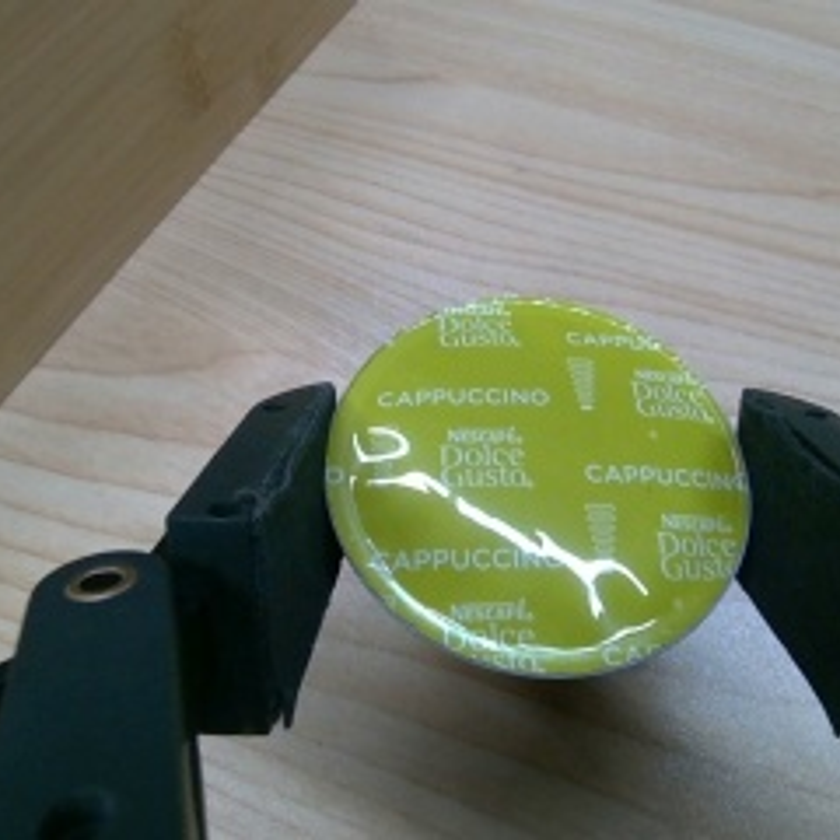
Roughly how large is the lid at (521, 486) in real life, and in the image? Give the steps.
True size ~ 4.5 cm
Endpoints: (330, 486), (743, 486)
Size in the image = 743 - 330 = 413 px
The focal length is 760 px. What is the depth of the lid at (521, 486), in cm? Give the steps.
Distance from the camera = focal length * true size / size in the image = 760 * 4.5 / 413 = 8.3 cm
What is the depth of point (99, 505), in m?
0.149
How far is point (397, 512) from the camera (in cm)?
7.9
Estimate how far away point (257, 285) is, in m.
0.174
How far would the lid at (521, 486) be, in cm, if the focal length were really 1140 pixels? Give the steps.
Distance from the camera = focal length * true size / size in the image = 1140 * 4.5 / 413 = 12.4 cm
